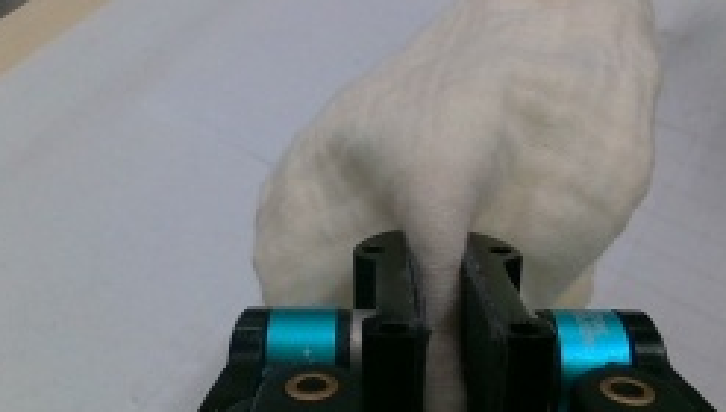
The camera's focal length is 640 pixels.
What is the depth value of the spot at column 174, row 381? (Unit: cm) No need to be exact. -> about 24 centimeters
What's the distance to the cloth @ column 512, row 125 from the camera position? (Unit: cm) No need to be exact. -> about 13 centimeters
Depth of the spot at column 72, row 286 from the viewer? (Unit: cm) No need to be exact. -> about 27 centimeters
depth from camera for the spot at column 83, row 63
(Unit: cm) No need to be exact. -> about 37 centimeters
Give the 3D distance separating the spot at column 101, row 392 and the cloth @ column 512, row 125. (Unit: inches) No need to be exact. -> about 8 inches
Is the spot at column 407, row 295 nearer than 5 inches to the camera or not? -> yes
